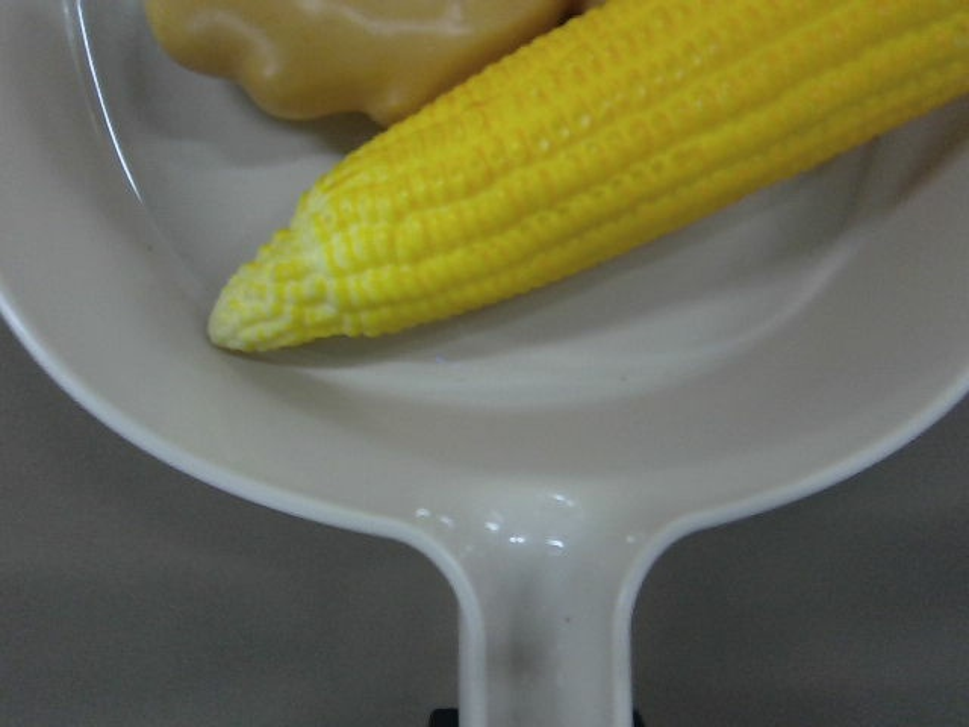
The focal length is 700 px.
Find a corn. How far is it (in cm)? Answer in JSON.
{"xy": [651, 112], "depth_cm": 13.8}
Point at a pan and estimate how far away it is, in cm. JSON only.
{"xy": [539, 438], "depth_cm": 17.0}
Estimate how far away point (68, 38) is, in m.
0.159
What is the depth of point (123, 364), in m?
0.136
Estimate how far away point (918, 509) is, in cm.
21.3
